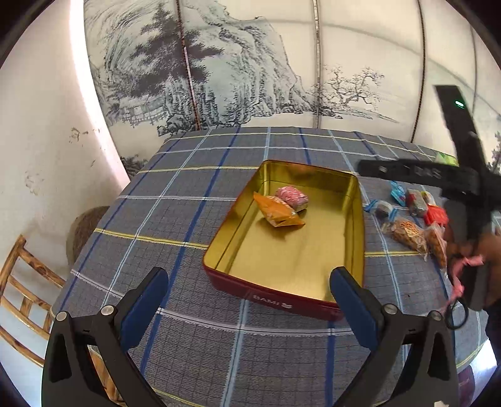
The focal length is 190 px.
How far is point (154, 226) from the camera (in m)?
0.319
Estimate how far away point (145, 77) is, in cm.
56.4
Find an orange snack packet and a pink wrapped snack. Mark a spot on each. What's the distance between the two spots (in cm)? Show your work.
Orange snack packet: pixel (279, 214), depth ≈ 27.2 cm
Pink wrapped snack: pixel (293, 197), depth ≈ 30.3 cm
Difference in the image plane ≈ 3.9 cm
Depth difference = 30.3 - 27.2 = 3.1 cm
Total distance = √(difference in the image plane² + depth difference²) = √(3.9² + 3.1²) = 5.0 cm
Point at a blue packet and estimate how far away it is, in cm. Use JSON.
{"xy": [398, 193], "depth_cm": 30.4}
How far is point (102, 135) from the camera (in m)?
0.732
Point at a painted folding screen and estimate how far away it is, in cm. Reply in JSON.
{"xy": [235, 63], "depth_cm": 55.7}
